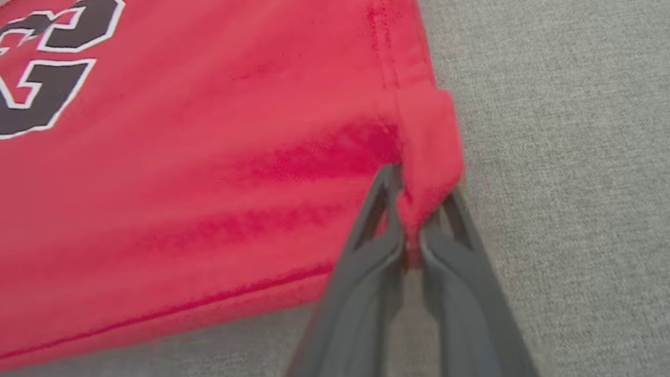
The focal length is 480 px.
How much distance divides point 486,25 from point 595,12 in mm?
47

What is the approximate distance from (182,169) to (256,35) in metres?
0.067

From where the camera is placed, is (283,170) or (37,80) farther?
(37,80)

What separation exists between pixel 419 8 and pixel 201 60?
0.303ft

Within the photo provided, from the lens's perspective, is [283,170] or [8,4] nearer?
[283,170]

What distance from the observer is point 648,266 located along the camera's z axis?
122 millimetres

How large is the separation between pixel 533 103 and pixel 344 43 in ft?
0.249

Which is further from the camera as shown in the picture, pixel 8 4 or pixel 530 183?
pixel 8 4

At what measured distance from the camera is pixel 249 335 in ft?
0.451

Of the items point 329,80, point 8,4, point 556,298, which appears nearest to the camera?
point 556,298

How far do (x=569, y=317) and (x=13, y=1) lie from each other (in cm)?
30.8

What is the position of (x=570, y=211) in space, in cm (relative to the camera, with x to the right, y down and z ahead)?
(7.0, 0.8, 13.5)

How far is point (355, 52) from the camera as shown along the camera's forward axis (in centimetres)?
17.8

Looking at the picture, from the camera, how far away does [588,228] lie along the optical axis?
132 millimetres

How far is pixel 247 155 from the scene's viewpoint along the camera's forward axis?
153 millimetres

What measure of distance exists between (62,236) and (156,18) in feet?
0.387

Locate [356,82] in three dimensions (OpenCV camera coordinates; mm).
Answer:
(7, -37, 167)

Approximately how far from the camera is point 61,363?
0.149 metres

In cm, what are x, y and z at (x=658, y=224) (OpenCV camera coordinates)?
(9.4, 1.2, 12.6)

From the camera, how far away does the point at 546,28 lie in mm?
177

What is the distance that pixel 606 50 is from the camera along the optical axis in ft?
0.538

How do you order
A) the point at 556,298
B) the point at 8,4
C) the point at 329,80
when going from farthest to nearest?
the point at 8,4
the point at 329,80
the point at 556,298

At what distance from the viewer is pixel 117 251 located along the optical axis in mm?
147
